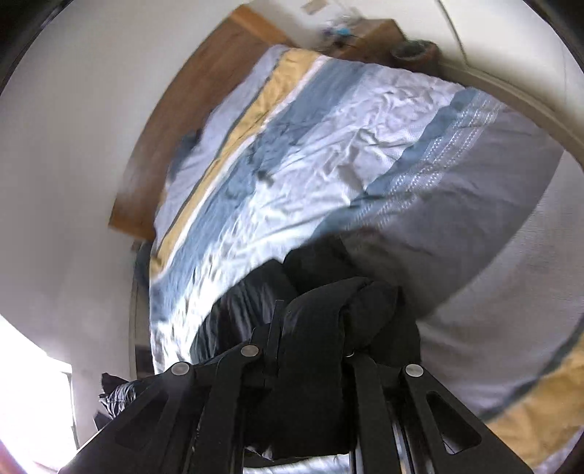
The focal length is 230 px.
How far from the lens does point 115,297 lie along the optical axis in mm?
1438

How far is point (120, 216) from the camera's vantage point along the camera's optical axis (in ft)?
4.56

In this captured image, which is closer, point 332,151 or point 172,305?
point 332,151

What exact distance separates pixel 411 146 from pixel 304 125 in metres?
0.39

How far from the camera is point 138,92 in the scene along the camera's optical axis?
33.41 inches

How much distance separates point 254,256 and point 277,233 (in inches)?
3.84

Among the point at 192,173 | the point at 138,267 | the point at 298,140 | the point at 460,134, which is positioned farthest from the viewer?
the point at 138,267

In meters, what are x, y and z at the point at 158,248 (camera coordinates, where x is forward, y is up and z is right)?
(1.360, 0.009, -0.973)

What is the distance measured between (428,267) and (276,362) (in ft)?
0.95

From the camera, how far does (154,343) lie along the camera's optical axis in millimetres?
976

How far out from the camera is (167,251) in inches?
50.28

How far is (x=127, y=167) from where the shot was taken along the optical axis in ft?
3.82

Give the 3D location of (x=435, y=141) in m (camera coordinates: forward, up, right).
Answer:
(0.325, 0.201, 0.257)

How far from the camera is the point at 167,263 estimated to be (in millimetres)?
1231

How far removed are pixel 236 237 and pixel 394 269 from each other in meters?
0.51

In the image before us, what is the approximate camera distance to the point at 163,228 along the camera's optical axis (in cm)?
130.6

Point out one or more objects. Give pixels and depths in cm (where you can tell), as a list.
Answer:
- thick wad (321,314)
- wrinkled duvet (329,146): 52.5 cm

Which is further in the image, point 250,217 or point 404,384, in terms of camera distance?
point 250,217
